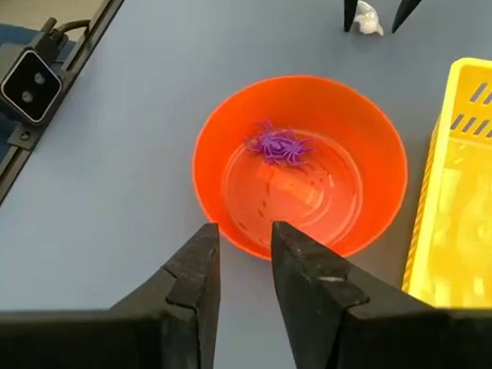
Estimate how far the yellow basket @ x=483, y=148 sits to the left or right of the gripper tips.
right 16.8 centimeters
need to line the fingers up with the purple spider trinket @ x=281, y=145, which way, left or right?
right
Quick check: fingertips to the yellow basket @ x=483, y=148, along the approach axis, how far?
approx. 12.3 centimeters
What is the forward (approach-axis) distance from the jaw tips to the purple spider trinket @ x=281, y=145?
approx. 14.0 centimeters
